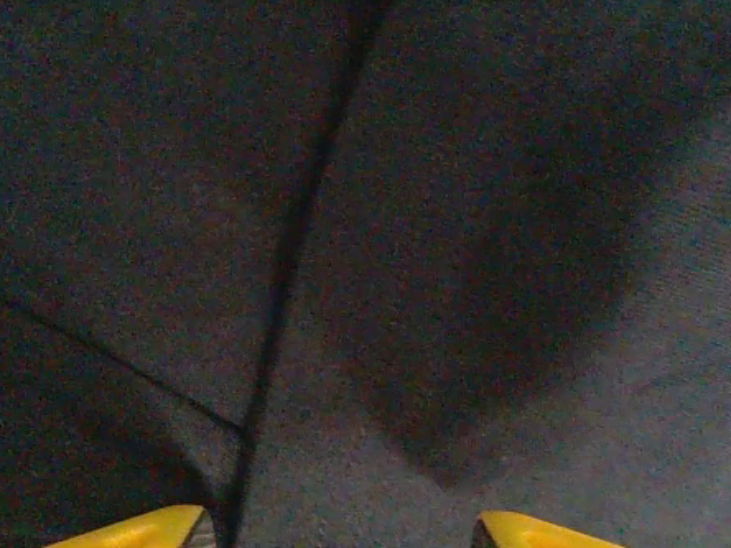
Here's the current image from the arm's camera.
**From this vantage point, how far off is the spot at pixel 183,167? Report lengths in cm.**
Depth: 7.6 centimetres.

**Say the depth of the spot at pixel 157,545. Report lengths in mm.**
74 millimetres.

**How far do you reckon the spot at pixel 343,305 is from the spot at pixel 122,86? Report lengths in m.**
My estimate is 0.042 metres.

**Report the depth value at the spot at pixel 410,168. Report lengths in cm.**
Close to 9.0 centimetres.

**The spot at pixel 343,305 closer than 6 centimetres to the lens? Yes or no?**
no

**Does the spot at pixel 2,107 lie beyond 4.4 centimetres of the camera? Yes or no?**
yes

